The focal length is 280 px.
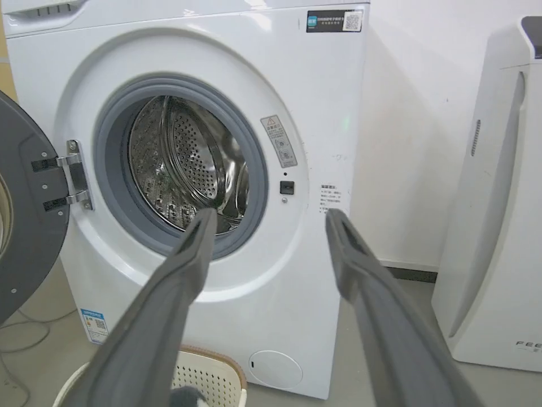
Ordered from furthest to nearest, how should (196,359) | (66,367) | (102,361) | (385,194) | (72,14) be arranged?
(385,194), (66,367), (196,359), (72,14), (102,361)

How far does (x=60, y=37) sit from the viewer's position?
1.365 ft

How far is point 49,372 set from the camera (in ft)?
2.111

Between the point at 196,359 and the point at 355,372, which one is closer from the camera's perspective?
the point at 196,359

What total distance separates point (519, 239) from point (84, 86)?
2.726 feet

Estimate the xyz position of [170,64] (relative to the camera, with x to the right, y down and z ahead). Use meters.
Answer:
(-0.151, -0.209, 0.410)

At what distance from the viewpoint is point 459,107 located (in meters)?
0.746

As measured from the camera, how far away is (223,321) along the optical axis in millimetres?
549

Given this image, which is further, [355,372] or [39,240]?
[355,372]

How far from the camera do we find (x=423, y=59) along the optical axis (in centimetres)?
73.0

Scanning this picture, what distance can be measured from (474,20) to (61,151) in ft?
3.219

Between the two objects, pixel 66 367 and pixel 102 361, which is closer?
pixel 102 361

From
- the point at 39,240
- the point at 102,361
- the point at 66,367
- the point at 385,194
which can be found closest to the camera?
the point at 102,361

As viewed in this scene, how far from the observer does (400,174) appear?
0.850 metres

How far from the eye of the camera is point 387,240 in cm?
93.6

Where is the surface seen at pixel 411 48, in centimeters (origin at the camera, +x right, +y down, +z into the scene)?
(37.5, -41.1, 72.7)

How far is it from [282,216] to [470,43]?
69.1cm

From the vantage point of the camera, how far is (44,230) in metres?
0.477

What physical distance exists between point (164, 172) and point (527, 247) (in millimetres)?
889

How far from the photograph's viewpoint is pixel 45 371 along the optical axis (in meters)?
0.646

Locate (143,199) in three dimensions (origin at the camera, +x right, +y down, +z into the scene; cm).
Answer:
(-28.2, -1.0, 60.5)

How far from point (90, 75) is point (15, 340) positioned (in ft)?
2.551

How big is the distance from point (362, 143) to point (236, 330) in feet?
2.063
